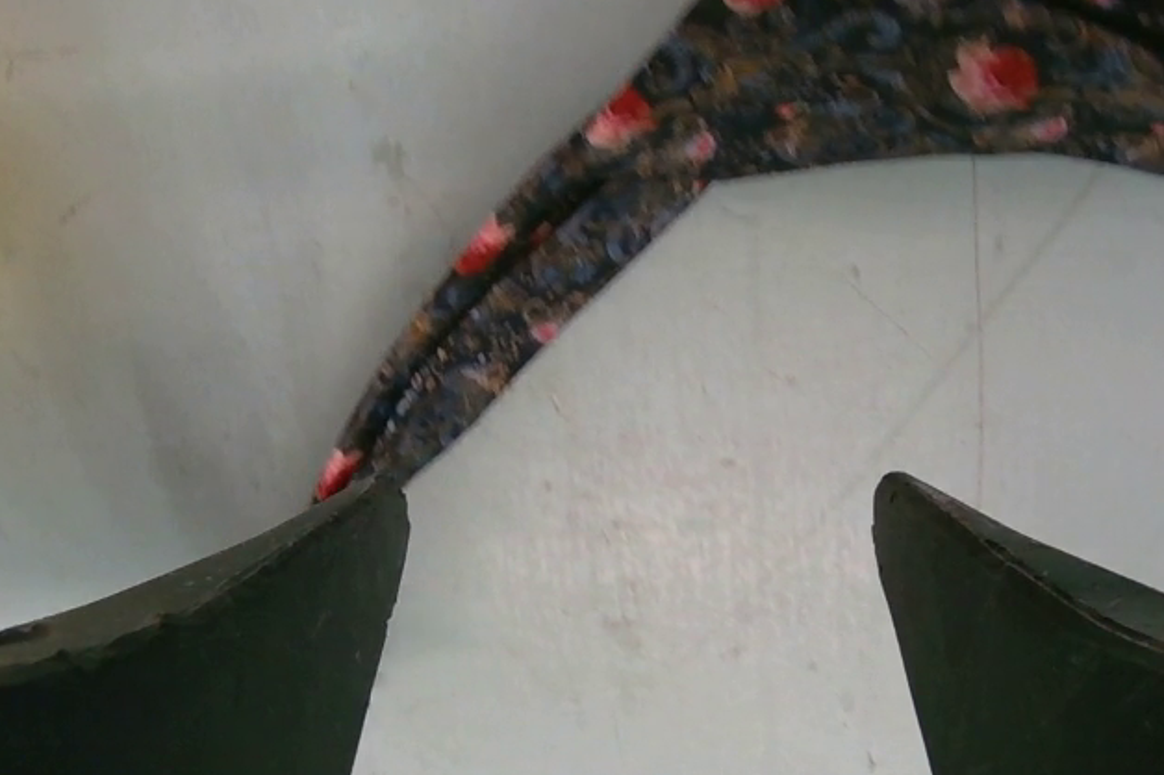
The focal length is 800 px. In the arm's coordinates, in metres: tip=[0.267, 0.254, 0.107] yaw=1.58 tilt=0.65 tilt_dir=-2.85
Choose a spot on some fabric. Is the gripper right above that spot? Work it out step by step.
Fabric: pixel (1100, 56)
Where the gripper would land: (710, 374)
Error right in the picture ~ 0.086 m
Error up in the picture ~ 0.081 m
Picture right, in the arm's axes = (cos(yaw), sin(yaw)) = (cos(1.58), sin(1.58)) = (-0.009, 1.000)
Picture up, in the arm's axes = (-sin(yaw), cos(yaw)) = (-1.000, -0.009)
Move = error right * picture right + error up * picture up = 0.086 * (-0.009, 1.000) + 0.081 * (-1.000, -0.009) = (-0.082, 0.085) m
New position = tip + move = (0.267, 0.254) + (-0.082, 0.085) = (0.185, 0.339) m
Length of the move = sqrt((-0.082)**2 + 0.085**2) = 0.118 m
Lined up (within 0.02 m)? 0.118 >= 0.02, so no
